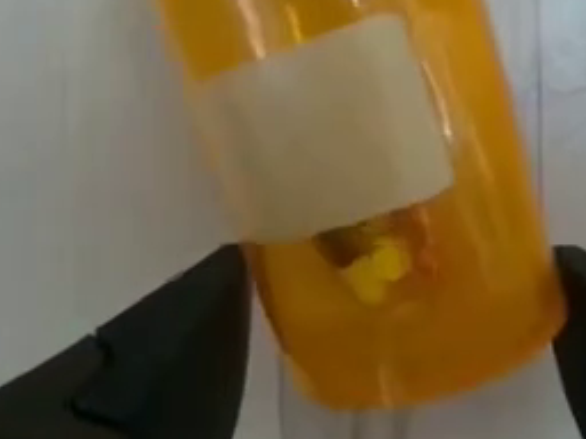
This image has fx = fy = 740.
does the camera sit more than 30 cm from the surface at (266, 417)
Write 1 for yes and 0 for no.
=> 0
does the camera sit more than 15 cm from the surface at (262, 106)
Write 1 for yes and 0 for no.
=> 0
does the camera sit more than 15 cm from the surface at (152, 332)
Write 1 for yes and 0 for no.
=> 0
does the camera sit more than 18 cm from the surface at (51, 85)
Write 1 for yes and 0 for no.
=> 0
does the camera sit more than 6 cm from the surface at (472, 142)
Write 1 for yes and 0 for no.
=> 1
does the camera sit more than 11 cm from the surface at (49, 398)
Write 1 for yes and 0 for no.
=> 0
